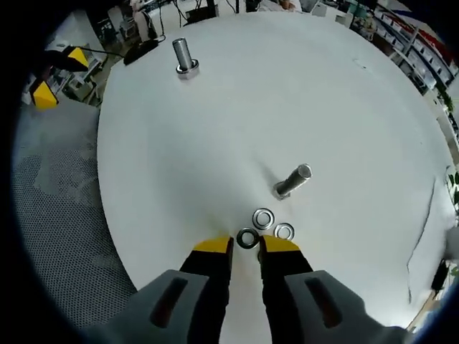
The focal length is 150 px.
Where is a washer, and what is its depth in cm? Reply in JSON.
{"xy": [260, 211], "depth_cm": 13.0}
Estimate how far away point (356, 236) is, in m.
0.116
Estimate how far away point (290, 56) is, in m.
0.206
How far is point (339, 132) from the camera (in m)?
0.153
